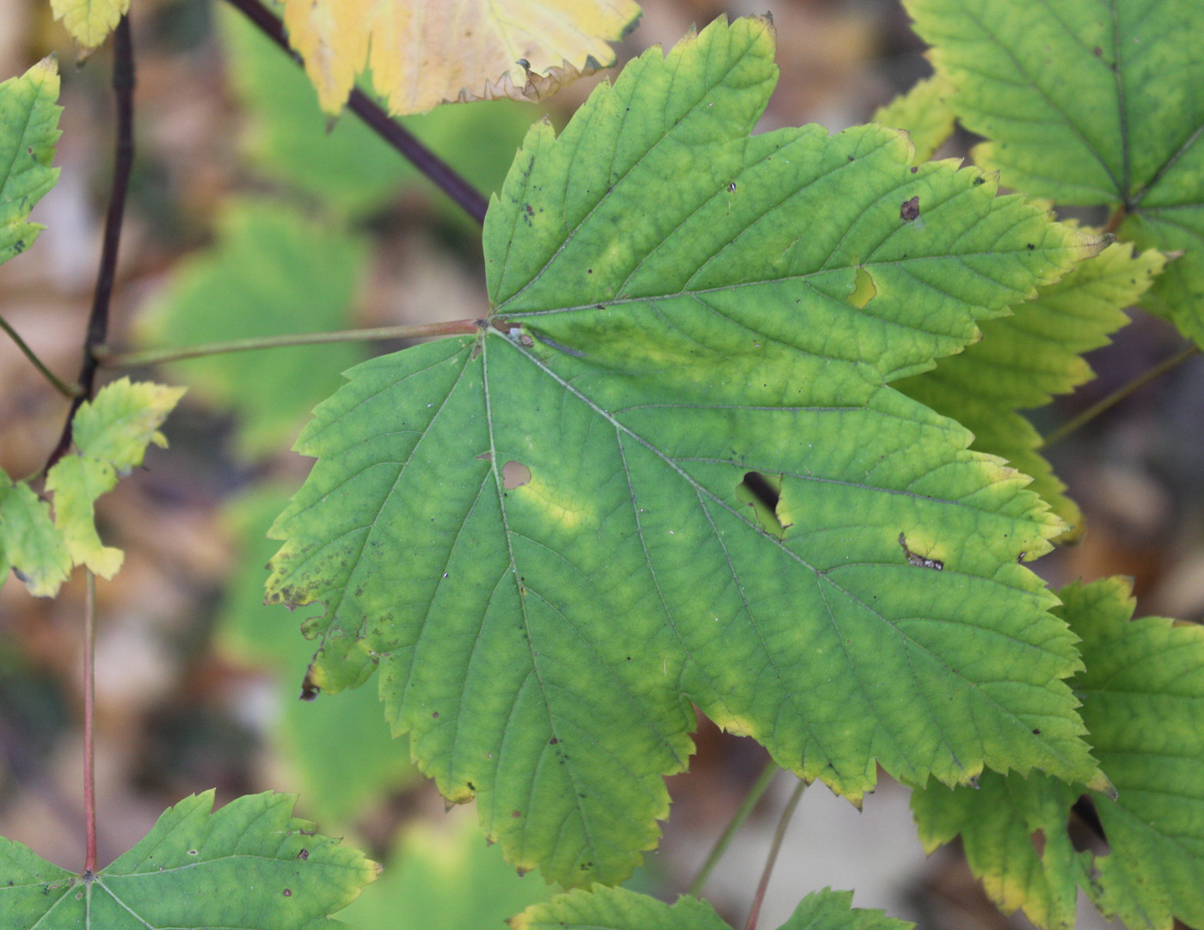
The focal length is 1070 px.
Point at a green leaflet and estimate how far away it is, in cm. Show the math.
Pixel: (641, 459)
Edge pixels: (454, 795), (930, 164)
Apparent span = √((930 − 454)² + (795 − 164)²) = 790 px
Physical span ≈ 8.7 cm
Depth = focal length × physical span / apparent span = 1070 × 8.7 / 790 = 11.8 cm
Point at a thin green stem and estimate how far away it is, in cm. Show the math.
Pixel: (280, 342)
Edge pixels: (96, 360), (479, 327)
Apparent span = √((479 − 96)² + (360 − 327)²) = 384 px
Physical span ≈ 4.6 cm
Depth = focal length × physical span / apparent span = 1070 × 4.6 / 384 = 12.8 cm
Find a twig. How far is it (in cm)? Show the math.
Pixel: (111, 224)
Edge pixels: (50, 466), (129, 18)
Apparent span = √((129 − 50)² + (466 − 18)²) = 455 px
Physical span ≈ 6.0 cm
Depth = focal length × physical span / apparent span = 1070 × 6.0 / 455 = 14.1 cm
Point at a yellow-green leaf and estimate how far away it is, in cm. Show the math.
Pixel: (1038, 364)
Edge pixels: (973, 448), (1129, 243)
Apparent span = √((1129 − 973)² + (448 − 243)²) = 258 px
Physical span ≈ 3.2 cm
Depth = focal length × physical span / apparent span = 1070 × 3.2 / 258 = 13.3 cm
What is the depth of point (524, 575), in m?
0.119
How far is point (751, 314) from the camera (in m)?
0.116
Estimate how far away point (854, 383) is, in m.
0.115
